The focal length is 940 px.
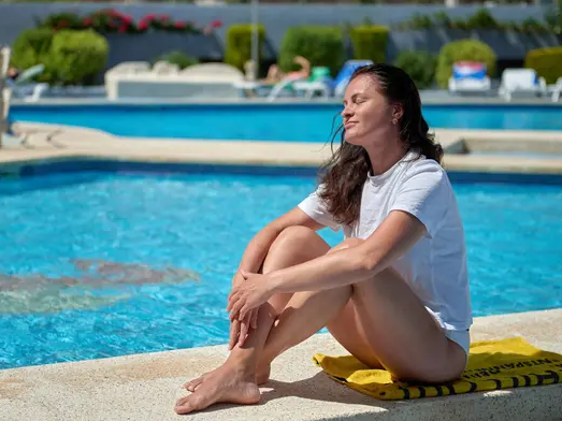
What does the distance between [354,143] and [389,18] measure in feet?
74.6

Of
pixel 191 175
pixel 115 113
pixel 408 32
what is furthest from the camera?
pixel 408 32

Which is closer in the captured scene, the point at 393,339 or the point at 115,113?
the point at 393,339

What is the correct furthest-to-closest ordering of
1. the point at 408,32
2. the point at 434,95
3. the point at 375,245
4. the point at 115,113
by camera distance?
the point at 408,32 → the point at 434,95 → the point at 115,113 → the point at 375,245

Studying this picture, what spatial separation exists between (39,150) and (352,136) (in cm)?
704

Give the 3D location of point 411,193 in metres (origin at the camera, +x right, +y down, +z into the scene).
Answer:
(0.35, -0.04, 2.51)

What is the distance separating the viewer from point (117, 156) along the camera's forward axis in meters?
9.17

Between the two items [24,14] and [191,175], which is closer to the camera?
[191,175]

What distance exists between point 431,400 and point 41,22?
22136 millimetres

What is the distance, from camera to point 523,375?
9.18 feet

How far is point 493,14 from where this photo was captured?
2525 cm

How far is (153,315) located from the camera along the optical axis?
466 centimetres

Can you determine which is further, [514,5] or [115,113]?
[514,5]

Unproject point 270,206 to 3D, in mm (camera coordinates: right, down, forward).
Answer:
(-89, -31, 7796)

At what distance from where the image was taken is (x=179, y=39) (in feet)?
78.1

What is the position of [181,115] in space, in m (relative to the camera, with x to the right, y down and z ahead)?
(-1.70, -1.62, 15.97)

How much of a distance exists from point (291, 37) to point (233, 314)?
2063cm

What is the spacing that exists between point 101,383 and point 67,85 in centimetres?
1915

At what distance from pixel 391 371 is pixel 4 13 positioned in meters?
22.3

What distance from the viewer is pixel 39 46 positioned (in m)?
20.8

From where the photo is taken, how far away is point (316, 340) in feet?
10.8

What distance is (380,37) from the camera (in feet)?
76.4

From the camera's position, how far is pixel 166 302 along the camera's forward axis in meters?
4.90
